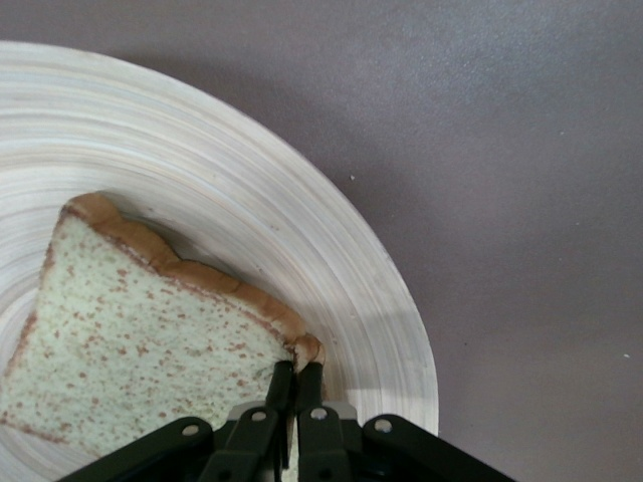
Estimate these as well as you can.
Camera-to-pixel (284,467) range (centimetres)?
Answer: approximately 12.9cm
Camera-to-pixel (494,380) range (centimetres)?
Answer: approximately 19.7cm
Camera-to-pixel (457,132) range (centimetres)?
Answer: approximately 16.7cm
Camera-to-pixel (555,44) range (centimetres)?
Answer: approximately 15.8cm
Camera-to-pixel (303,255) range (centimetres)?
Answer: approximately 14.3cm
